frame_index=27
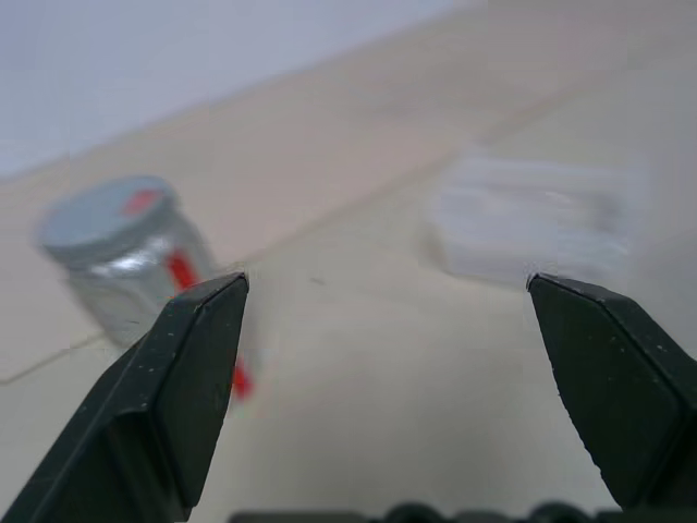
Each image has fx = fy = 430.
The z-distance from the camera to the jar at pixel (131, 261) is sixteen centimetres.
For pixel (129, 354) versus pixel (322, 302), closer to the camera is pixel (129, 354).
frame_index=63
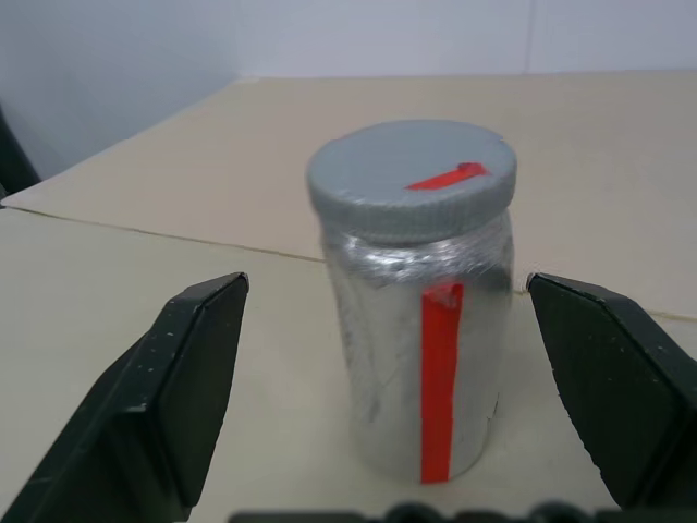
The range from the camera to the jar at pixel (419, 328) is ten centimetres.
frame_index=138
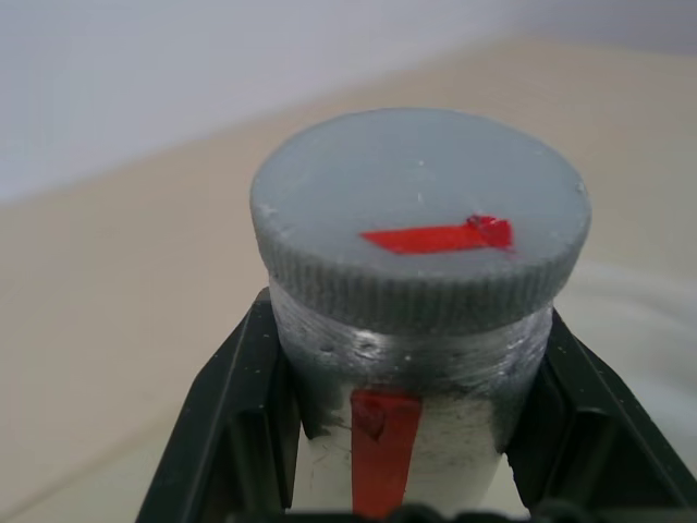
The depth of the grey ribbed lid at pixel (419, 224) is six centimetres.
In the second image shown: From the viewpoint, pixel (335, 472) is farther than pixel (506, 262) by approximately four centimetres.
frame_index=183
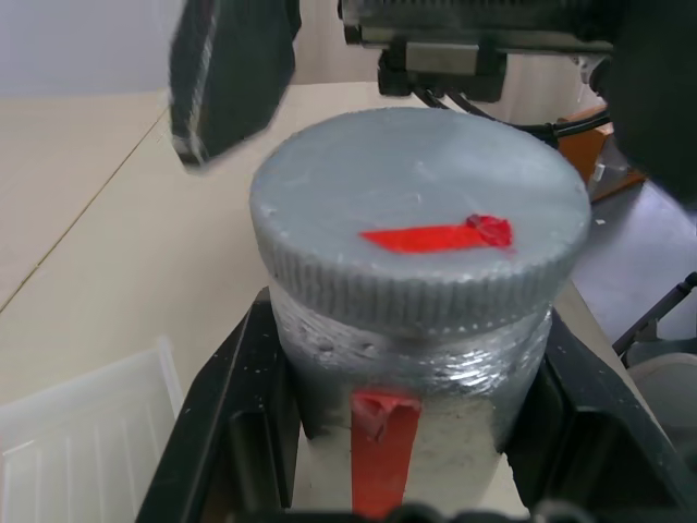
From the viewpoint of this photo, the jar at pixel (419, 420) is six centimetres away.
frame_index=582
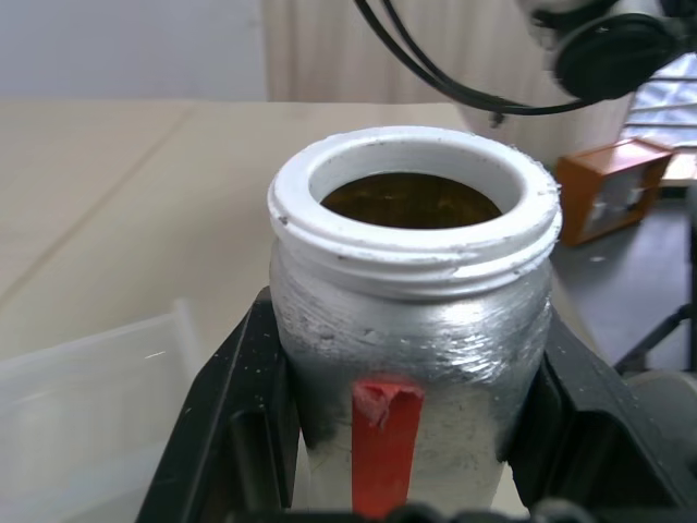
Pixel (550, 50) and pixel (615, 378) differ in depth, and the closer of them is pixel (615, 378).
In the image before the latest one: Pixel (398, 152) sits six centimetres from the camera.
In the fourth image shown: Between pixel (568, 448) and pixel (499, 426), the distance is one centimetre.
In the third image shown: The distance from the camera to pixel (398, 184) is six centimetres.
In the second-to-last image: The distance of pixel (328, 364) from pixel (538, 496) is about four centimetres.
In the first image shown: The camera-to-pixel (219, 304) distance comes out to eight centimetres.
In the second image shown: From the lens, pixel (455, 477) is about fourteen centimetres away.
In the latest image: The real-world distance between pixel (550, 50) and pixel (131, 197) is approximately thirty-seven centimetres.
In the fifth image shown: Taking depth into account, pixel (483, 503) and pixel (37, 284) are thirty-four centimetres apart.
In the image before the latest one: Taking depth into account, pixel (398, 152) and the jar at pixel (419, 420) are four centimetres apart.
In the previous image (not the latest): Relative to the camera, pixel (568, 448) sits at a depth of six centimetres.
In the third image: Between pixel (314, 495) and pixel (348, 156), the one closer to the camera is pixel (348, 156).
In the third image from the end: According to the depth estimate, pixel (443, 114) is seven centimetres from the camera.
